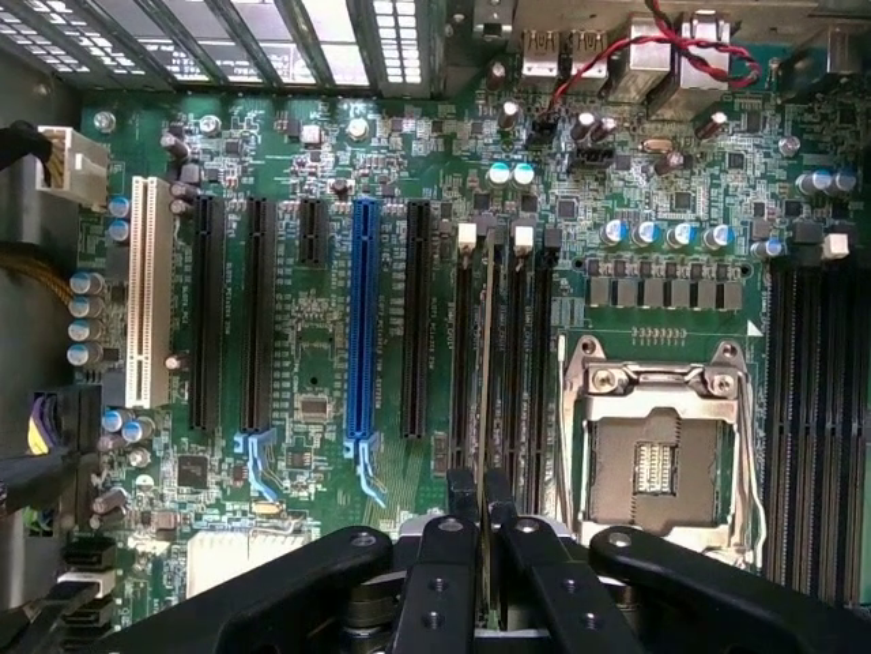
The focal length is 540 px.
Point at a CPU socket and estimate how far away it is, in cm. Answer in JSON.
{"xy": [653, 451], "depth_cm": 20.8}
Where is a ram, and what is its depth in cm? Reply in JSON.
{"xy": [487, 369], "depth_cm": 20.4}
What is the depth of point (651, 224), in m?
0.20
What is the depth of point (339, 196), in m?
0.21
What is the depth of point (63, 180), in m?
0.18
